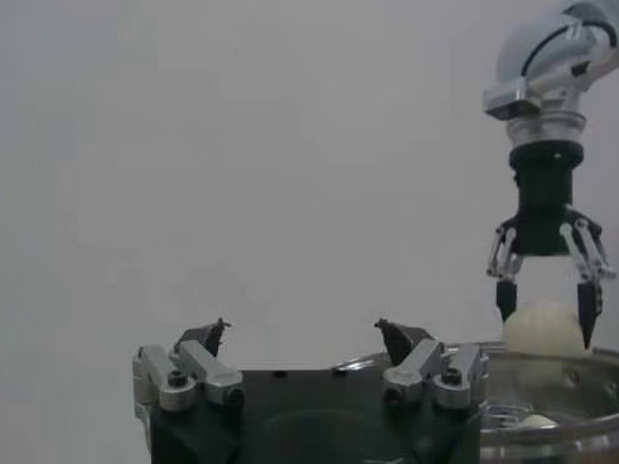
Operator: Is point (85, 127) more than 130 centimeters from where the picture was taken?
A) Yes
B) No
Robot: B
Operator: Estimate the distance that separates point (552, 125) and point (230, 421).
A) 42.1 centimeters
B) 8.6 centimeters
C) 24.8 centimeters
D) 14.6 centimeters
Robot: A
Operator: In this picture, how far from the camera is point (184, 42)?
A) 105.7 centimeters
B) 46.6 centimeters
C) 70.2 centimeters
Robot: C
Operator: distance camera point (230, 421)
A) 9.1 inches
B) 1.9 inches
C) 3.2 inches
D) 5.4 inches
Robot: D
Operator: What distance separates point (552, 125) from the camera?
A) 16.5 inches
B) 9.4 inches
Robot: A
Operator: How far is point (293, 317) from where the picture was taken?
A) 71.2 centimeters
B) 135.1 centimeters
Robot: A
